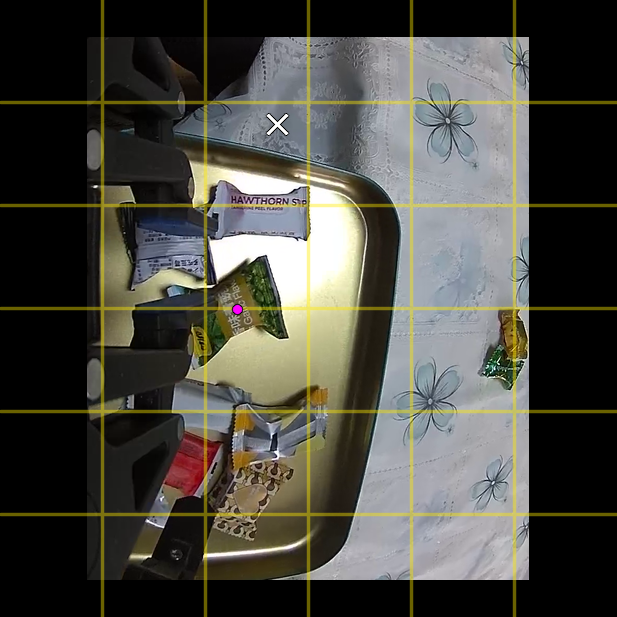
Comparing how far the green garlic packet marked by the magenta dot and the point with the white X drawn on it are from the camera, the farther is the point with the white X drawn on it.
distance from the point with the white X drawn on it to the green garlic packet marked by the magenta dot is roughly 16.9 cm
